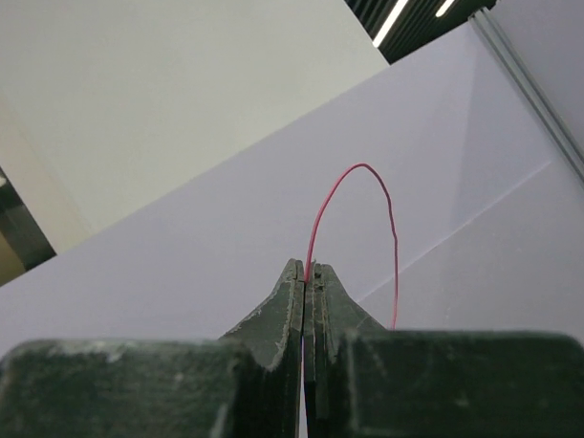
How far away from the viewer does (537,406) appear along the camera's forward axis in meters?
0.030

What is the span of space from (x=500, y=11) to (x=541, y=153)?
1.031 feet

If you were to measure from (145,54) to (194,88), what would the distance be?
0.112m

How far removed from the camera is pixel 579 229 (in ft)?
2.804

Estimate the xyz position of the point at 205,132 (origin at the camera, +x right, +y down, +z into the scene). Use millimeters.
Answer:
(-167, -168, 815)

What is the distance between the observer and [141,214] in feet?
2.365

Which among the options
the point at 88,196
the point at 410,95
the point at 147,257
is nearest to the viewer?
the point at 147,257

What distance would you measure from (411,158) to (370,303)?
302mm

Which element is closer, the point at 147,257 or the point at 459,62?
the point at 147,257

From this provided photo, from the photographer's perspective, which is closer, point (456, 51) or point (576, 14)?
point (576, 14)

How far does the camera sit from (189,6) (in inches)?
33.60

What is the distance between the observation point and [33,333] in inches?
25.89

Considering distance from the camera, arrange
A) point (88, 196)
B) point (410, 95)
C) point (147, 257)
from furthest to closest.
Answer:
point (410, 95), point (88, 196), point (147, 257)

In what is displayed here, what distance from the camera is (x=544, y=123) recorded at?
2.876 ft

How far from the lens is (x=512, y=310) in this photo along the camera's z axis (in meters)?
0.803

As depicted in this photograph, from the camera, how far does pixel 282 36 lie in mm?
878

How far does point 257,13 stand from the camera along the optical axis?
0.877 m

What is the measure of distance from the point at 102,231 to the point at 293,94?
45.2 centimetres

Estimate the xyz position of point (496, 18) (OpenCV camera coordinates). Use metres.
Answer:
(0.441, -0.432, 0.856)

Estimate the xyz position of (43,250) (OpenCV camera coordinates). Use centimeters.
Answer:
(-42.5, 5.3, 73.3)

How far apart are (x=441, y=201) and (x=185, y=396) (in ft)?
2.778

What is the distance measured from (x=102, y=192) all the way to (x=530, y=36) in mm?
894

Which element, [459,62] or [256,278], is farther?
[459,62]
